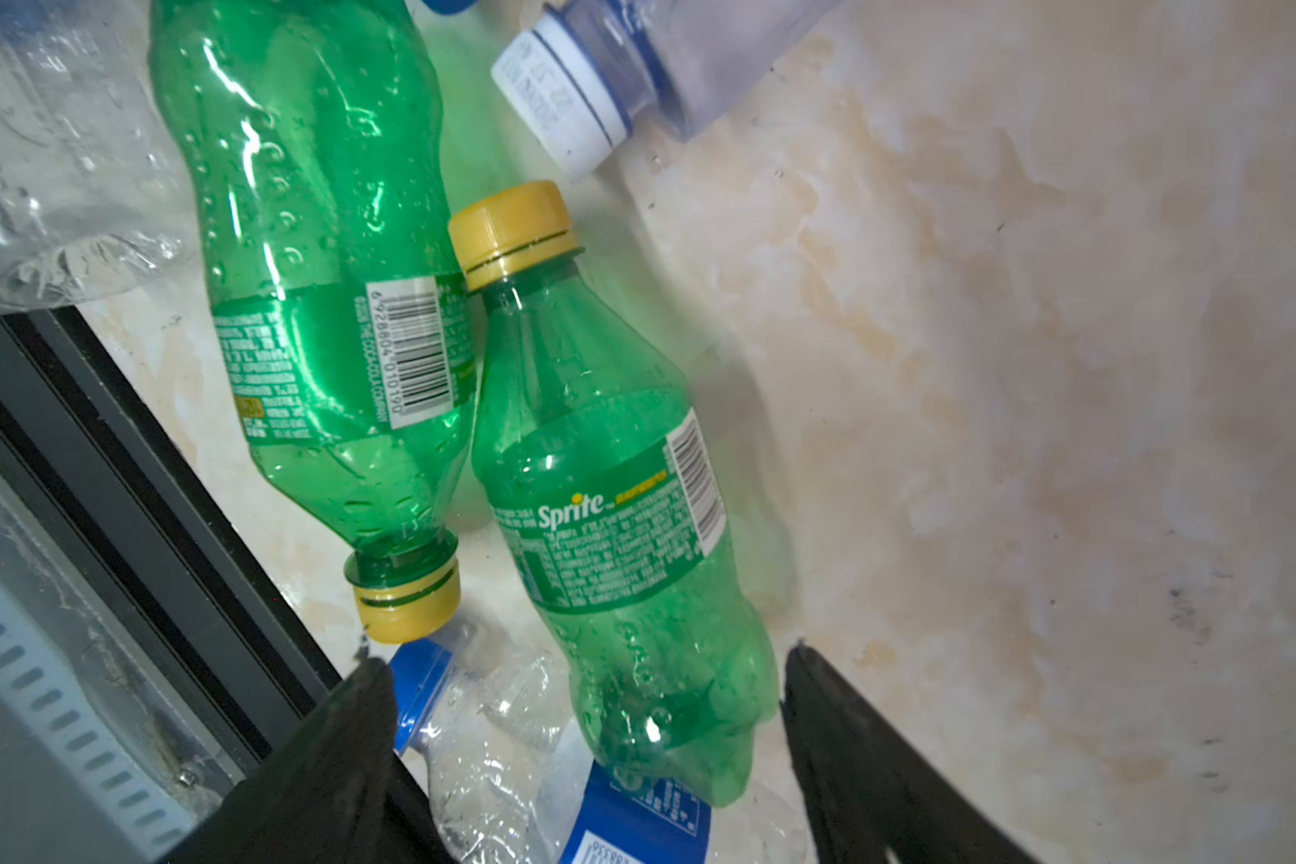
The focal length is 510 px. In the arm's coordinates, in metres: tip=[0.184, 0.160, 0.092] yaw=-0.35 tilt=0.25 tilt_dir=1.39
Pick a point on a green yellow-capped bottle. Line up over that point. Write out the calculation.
Green yellow-capped bottle: at (590, 457)
Where the gripper would land: (585, 590)
Gap right in the image: about 0.001 m
Gap up in the image: about 0.030 m
Image right, in the arm's axes = (cos(yaw), sin(yaw)) = (cos(-0.35), sin(-0.35)) = (0.939, -0.343)
Image up, in the arm's axes = (-sin(yaw), cos(yaw)) = (0.343, 0.939)
Move = gap right * image right + gap up * image up = 0.001 * (0.939, -0.343) + 0.030 * (0.343, 0.939) = (0.011, 0.028) m
Target = tip + move = (0.184, 0.160) + (0.011, 0.028) = (0.195, 0.188) m
Distance to move = sqrt(0.011^2 + 0.028^2) = 0.030 m
Lined up before the move (within 0.02 m)? 0.030 >= 0.02, so no
